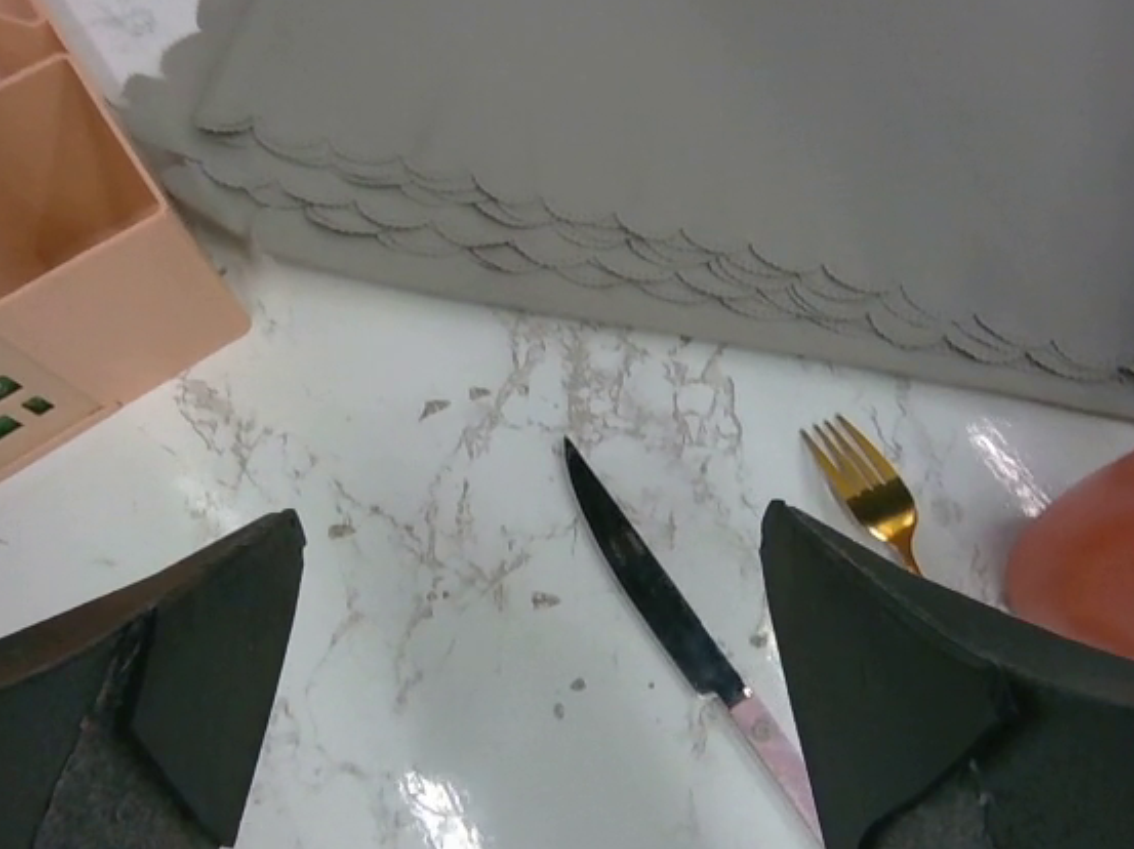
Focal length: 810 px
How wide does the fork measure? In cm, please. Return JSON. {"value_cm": 2.4}
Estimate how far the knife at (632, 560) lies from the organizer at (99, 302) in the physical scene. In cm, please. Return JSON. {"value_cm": 21.5}
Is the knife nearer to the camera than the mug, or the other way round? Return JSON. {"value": "mug"}
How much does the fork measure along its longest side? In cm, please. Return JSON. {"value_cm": 5.8}
